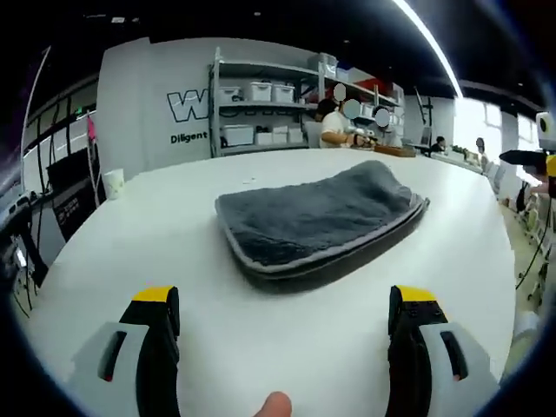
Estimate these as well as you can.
[request] Find the distance between the shelves at (x=261, y=113) and the camera.
A) 324 in
B) 103 in
C) 182 in
D) 58 in
[reply] B) 103 in
[request] Looking at this photo, is the point at (x=366, y=138) or the back wall at (x=148, y=95) farther from where the picture was taken?
A) the point at (x=366, y=138)
B) the back wall at (x=148, y=95)
[reply] B) the back wall at (x=148, y=95)
[request] I'm trying to figure out if the point at (x=231, y=114) or the point at (x=172, y=301) is closer to the camera. Which?
A) the point at (x=172, y=301)
B) the point at (x=231, y=114)
[reply] A) the point at (x=172, y=301)
[request] Is the gap between the camera and the point at (x=268, y=340) smaller than 2 in?
A) No
B) Yes
[reply] A) No
[request] How much more distant from the viewpoint is the point at (x=155, y=210) than the point at (x=318, y=294)?
A) 14 in
B) 29 in
C) 7 in
[reply] C) 7 in
[request] Work out how far the point at (x=337, y=323) is from the camera's viewpoint.
A) 15 in
B) 8 in
C) 28 in
D) 4 in
[reply] D) 4 in
